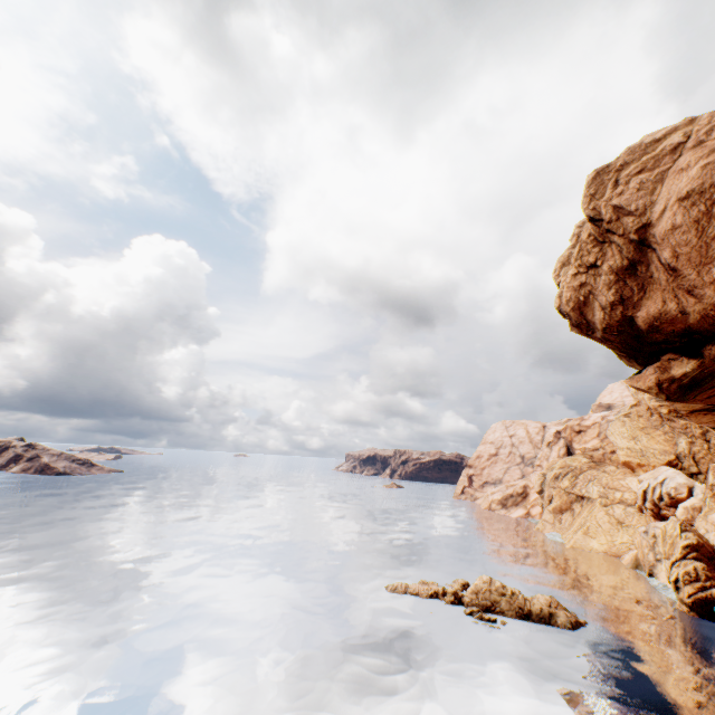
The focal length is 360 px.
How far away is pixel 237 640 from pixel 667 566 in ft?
143

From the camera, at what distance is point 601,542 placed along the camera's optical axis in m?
58.0

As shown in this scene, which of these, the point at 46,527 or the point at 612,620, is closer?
the point at 612,620

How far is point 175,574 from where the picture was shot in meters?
36.8

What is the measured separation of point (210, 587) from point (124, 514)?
40.3m

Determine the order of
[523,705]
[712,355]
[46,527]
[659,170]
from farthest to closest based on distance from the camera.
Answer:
[46,527], [523,705], [659,170], [712,355]

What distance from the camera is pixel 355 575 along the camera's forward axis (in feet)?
131

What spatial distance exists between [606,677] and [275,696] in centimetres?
2159

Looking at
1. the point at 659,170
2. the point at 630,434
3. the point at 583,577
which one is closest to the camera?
the point at 659,170

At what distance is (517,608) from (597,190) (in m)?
34.1

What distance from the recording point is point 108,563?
127ft

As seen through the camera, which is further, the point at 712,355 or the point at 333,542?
the point at 333,542

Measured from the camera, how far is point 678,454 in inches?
2221

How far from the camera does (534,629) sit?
2983 cm

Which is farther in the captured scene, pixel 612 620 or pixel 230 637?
pixel 612 620

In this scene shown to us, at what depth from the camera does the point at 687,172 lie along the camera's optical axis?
17.0 m

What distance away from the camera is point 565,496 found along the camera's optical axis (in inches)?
2815

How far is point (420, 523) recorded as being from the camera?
7225 cm

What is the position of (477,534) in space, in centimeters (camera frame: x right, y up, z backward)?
(2188, -3226, -6512)

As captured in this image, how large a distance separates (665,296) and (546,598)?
1149 inches

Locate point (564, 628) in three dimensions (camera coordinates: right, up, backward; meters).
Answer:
(17.57, -22.97, -30.31)

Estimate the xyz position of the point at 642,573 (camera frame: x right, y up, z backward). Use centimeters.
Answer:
(3793, -2872, -4750)

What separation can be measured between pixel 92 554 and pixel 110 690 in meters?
28.1
